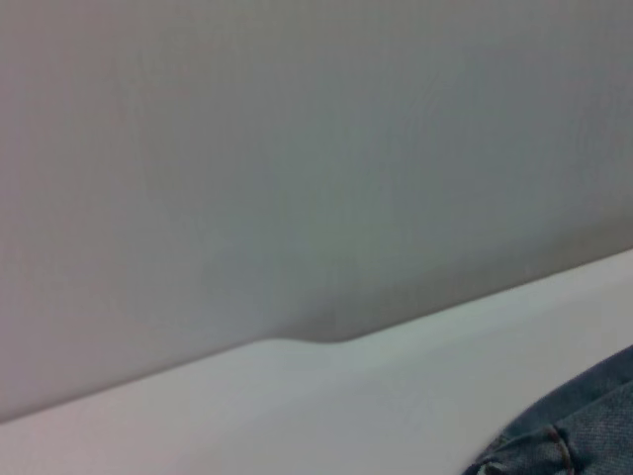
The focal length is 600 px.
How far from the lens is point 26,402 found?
0.364 meters

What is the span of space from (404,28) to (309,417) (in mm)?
208

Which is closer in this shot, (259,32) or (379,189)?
(259,32)

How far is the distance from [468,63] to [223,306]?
7.92 inches

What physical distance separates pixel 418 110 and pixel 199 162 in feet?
0.408

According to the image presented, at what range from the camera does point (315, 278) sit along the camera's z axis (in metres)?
0.385

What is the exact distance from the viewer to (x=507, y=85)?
1.134ft

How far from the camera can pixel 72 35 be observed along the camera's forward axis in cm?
26.2

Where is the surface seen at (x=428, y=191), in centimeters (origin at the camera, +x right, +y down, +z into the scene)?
(7.4, -3.0, 37.3)

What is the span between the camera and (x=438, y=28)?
1.023ft

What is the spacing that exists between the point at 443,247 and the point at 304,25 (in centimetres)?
18.4

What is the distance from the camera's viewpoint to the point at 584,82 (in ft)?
1.184

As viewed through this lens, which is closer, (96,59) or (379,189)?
(96,59)

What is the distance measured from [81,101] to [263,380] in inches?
7.16

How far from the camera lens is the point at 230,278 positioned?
0.364m

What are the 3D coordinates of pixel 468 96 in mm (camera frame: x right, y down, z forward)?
(89, -81, 341)

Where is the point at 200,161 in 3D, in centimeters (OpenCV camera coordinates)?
(-5.7, -4.1, 31.3)

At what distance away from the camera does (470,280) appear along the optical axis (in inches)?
17.05

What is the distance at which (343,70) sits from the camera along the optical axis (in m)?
0.309

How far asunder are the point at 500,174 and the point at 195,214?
7.58 inches

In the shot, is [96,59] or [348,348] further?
[348,348]
